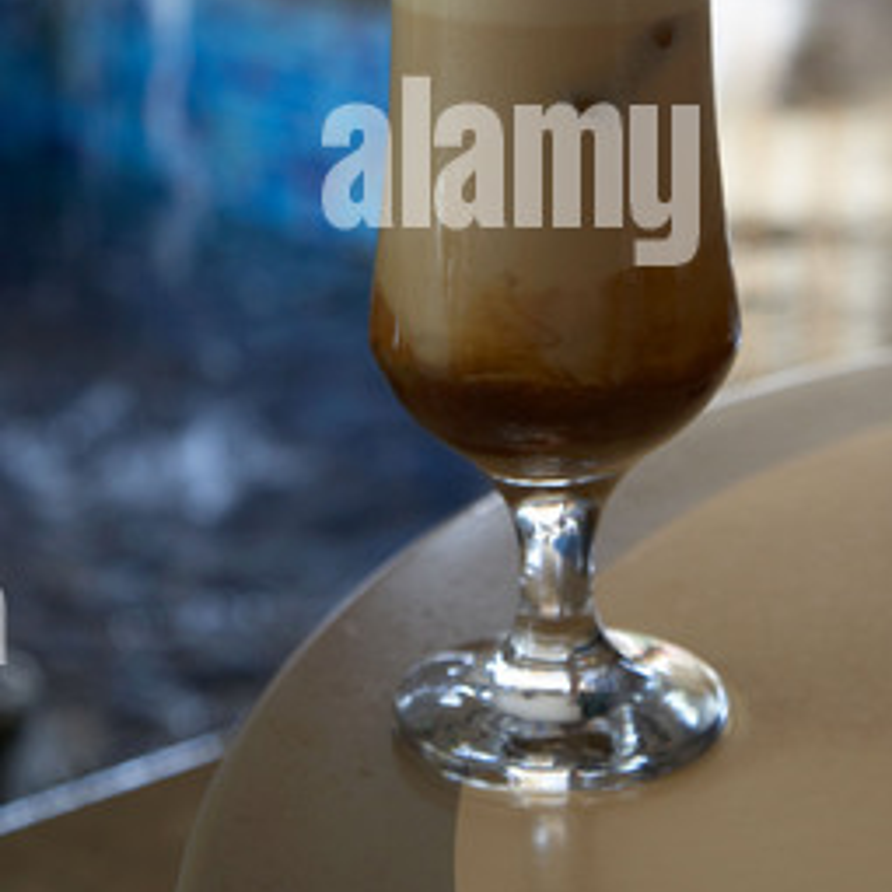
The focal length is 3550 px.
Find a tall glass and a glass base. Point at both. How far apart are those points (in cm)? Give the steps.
Tall glass: at (550, 197), depth ≈ 66.1 cm
Glass base: at (561, 715), depth ≈ 66.7 cm
Difference across the image ≈ 9.7 cm
Depth difference = 66.7 − 66.1 = 0.6 cm
Distance = √(difference across the image² + depth difference²) = √(9.7² + 0.6²) = 9.7 cm
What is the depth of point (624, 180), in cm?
66.3
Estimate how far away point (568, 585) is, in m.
0.677
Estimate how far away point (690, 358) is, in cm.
67.7
